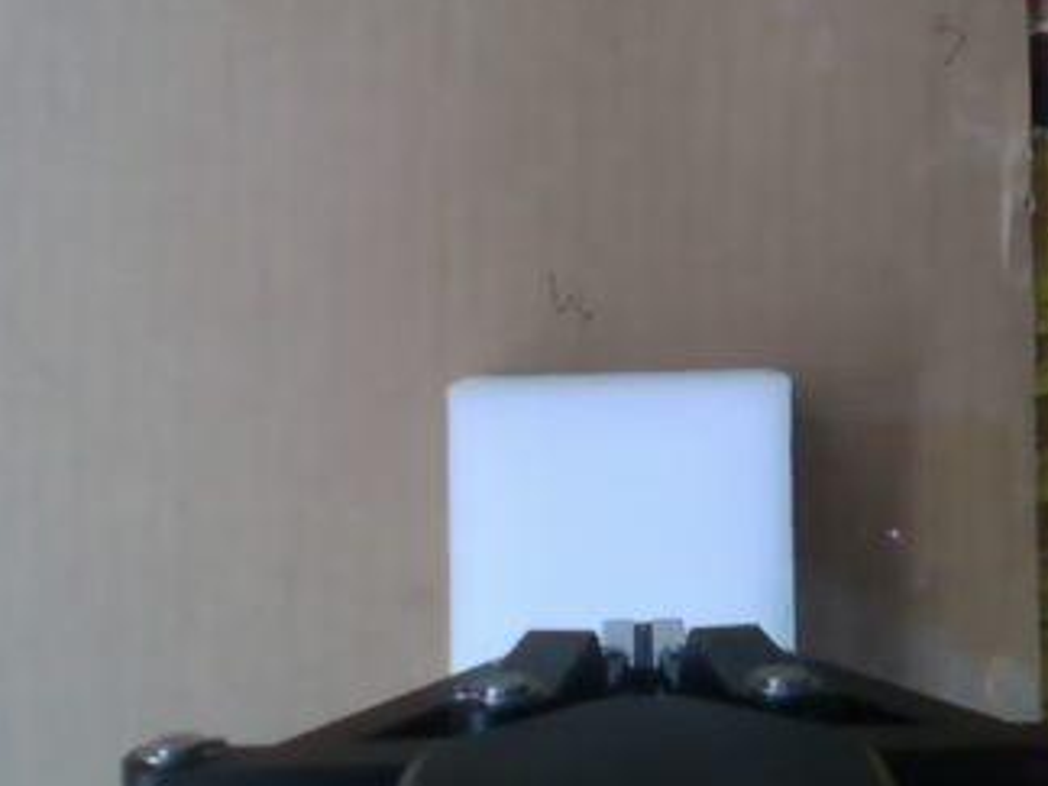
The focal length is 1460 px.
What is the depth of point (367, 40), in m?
0.33
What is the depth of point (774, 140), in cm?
32.6
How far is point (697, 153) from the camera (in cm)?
32.7
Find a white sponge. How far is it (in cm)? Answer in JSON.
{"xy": [619, 467], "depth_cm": 28.9}
